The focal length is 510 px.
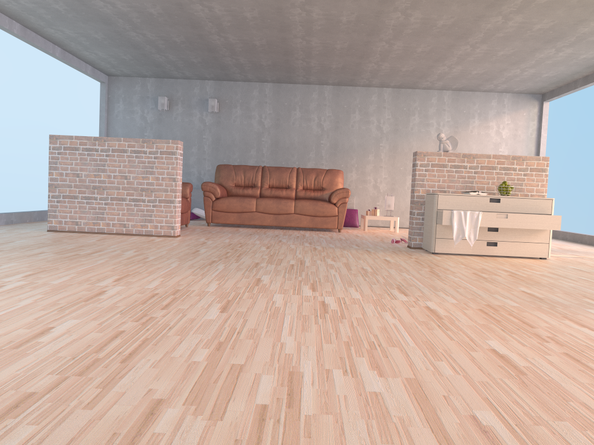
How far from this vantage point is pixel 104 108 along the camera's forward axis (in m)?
9.10

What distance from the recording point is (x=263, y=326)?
2088 millimetres

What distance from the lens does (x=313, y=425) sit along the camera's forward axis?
1.22 meters

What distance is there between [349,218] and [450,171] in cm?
347

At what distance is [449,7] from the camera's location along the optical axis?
5135 millimetres

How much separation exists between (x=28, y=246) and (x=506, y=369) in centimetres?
392

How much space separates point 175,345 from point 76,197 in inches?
171

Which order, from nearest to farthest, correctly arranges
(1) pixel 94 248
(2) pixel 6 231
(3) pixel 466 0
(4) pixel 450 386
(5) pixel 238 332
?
1. (4) pixel 450 386
2. (5) pixel 238 332
3. (1) pixel 94 248
4. (3) pixel 466 0
5. (2) pixel 6 231

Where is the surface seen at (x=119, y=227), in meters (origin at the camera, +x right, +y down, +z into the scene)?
(-1.94, 0.05, 5.61)

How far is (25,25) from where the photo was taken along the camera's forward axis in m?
6.37

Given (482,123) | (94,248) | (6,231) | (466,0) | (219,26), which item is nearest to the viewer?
(94,248)

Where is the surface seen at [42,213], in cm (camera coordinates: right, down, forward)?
(-351, -12, 710)

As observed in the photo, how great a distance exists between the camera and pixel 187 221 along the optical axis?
7.10m

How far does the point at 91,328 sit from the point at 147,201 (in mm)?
3804

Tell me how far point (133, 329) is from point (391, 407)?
107cm

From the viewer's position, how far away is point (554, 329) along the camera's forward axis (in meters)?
2.25

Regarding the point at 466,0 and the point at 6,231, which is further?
the point at 6,231

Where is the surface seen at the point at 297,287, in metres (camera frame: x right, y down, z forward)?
(0.00, 0.38, 2.98)

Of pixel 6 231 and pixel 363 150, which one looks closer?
pixel 6 231

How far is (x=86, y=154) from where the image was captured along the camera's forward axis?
558 centimetres

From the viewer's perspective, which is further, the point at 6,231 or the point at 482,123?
the point at 482,123

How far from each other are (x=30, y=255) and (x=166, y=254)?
0.99m

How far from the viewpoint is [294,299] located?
8.65 feet
